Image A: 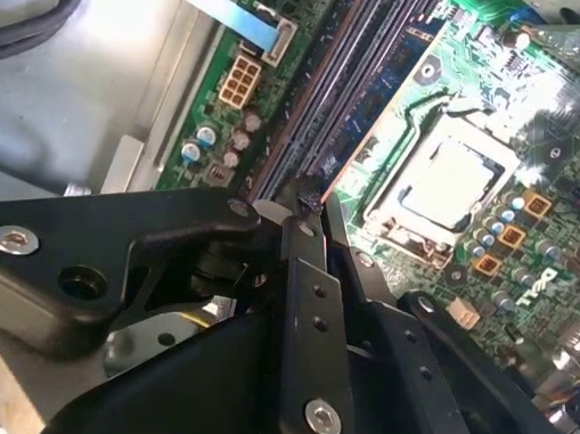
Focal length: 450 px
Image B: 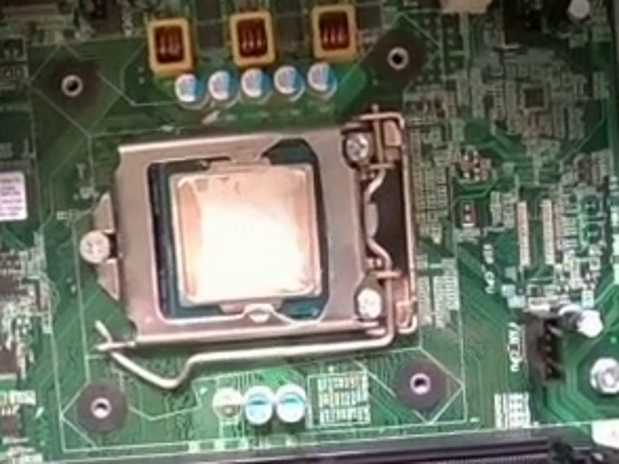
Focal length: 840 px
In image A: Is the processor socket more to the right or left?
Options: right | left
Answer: right
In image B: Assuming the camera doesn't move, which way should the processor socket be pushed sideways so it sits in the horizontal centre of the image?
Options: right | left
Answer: right
